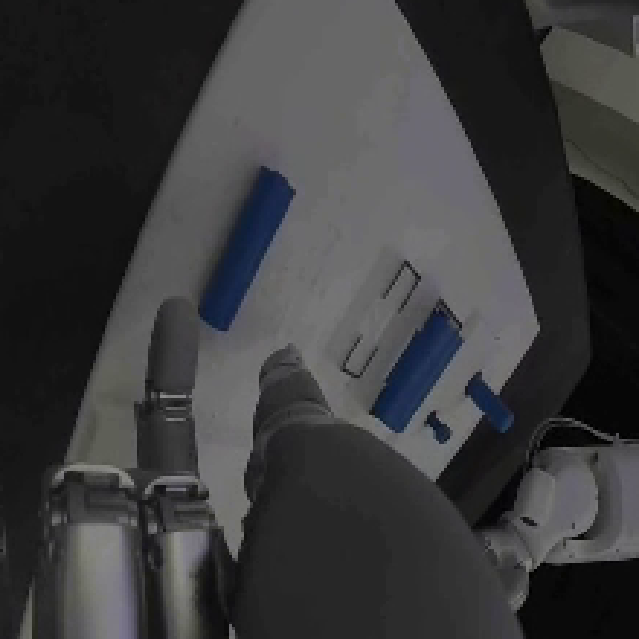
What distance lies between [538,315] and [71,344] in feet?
1.365

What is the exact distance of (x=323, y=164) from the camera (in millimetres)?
160

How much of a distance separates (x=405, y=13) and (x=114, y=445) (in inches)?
7.40

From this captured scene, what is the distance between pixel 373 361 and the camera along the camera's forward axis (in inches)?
8.53

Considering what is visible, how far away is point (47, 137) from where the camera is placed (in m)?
0.099

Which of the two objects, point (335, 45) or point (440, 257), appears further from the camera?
point (440, 257)

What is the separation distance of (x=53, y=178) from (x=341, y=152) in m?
0.110

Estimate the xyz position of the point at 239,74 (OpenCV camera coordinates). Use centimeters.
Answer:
(-2.4, -6.8, 12.5)

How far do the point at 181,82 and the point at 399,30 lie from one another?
9.4 cm

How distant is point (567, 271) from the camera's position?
0.397 metres

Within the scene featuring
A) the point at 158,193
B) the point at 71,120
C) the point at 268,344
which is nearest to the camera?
the point at 71,120

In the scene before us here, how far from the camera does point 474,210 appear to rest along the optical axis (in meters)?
0.238

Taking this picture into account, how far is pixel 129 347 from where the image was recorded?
0.137 meters

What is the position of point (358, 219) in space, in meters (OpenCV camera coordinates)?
(0.019, -0.037, 0.184)

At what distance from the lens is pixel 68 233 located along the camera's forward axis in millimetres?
114

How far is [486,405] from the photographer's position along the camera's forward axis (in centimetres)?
31.0

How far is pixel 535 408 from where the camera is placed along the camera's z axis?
558 mm

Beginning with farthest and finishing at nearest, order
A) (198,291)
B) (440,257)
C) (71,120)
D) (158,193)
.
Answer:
1. (440,257)
2. (198,291)
3. (158,193)
4. (71,120)

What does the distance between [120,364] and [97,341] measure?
1.2 cm

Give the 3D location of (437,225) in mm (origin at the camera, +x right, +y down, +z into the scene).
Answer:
(66, -43, 220)

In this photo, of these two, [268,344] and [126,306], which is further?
[268,344]

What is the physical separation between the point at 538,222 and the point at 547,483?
237 millimetres

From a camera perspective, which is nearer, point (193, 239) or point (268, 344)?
point (193, 239)
